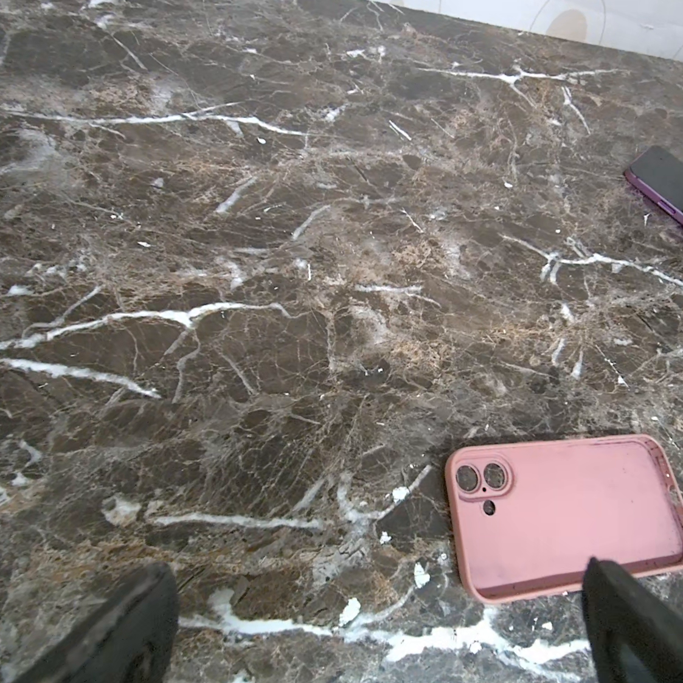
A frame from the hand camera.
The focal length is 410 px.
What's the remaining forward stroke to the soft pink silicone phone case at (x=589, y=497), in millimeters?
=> 123 millimeters
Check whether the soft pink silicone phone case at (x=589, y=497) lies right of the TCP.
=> Yes
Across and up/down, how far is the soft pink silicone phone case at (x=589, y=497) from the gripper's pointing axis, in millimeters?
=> Right: 129 millimeters, down: 94 millimeters
